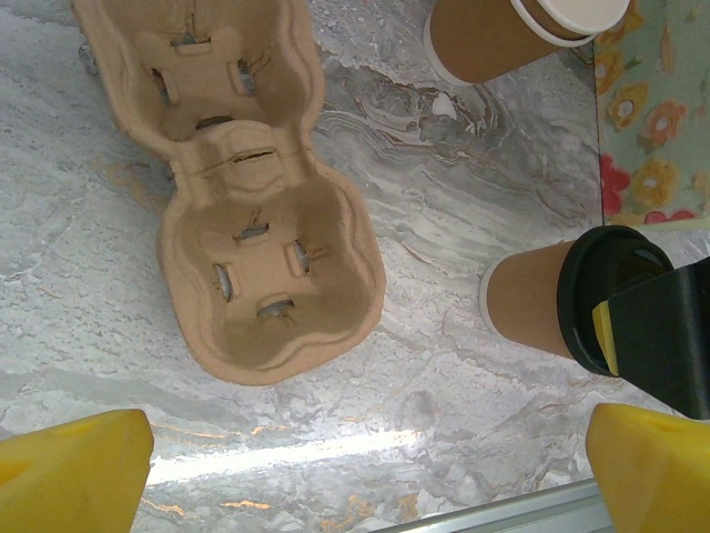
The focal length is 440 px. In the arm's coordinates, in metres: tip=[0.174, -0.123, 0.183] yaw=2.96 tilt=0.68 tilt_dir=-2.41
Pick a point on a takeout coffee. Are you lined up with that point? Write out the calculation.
Takeout coffee: at (538, 301)
Going straight down, the gripper lands at: (249, 359)
Offset right in the picture ≈ 0.162 m
Offset up in the picture ≈ 0.027 m
Picture right, in the arm's axes = (cos(yaw), sin(yaw)) = (cos(2.96), sin(2.96)) = (-0.984, 0.181)
Picture up, in the arm's axes = (-sin(yaw), cos(yaw)) = (-0.181, -0.984)
Move = offset right × picture right + offset up × picture up = 0.162 × (-0.984, 0.181) + 0.027 × (-0.181, -0.984) = (-0.164, 0.003) m
Target = tip + move = (0.174, -0.123) + (-0.164, 0.003) = (0.010, -0.120) m
Distance to move = √((-0.164)² + 0.003²) = 0.164 m
Lined up (within 0.02 m)? 0.164 ≥ 0.02, so no
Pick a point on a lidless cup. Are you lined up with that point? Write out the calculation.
Lidless cup: at (499, 33)
Going straight down, the gripper lands at: (249, 359)
Offset right in the picture ≈ 0.134 m
Offset up in the picture ≈ 0.182 m
Picture right, in the arm's axes = (cos(yaw), sin(yaw)) = (cos(2.96), sin(2.96)) = (-0.984, 0.181)
Picture up, in the arm's axes = (-sin(yaw), cos(yaw)) = (-0.181, -0.984)
Move = offset right × picture right + offset up × picture up = 0.134 × (-0.984, 0.181) + 0.182 × (-0.181, -0.984) = (-0.165, -0.155) m
Target = tip + move = (0.174, -0.123) + (-0.165, -0.155) = (0.009, -0.278) m
Distance to move = √((-0.165)² + (-0.155)²) = 0.226 m
Lined up (within 0.02 m)? 0.226 ≥ 0.02, so no
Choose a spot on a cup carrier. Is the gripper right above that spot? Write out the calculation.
Cup carrier: at (239, 189)
Going straight down, the gripper lands at: (249, 359)
Offset right in the picture ≈ -0.007 m
Offset up in the picture ≈ 0.080 m
Picture right, in the arm's axes = (cos(yaw), sin(yaw)) = (cos(2.96), sin(2.96)) = (-0.984, 0.181)
Picture up, in the arm's axes = (-sin(yaw), cos(yaw)) = (-0.181, -0.984)
Move = offset right × picture right + offset up × picture up = -0.007 × (-0.984, 0.181) + 0.080 × (-0.181, -0.984) = (-0.008, -0.080) m
Target = tip + move = (0.174, -0.123) + (-0.008, -0.080) = (0.166, -0.203) m
Distance to move = √((-0.008)² + (-0.080)²) = 0.080 m
Lined up (within 0.02 m)? 0.080 ≥ 0.02, so no
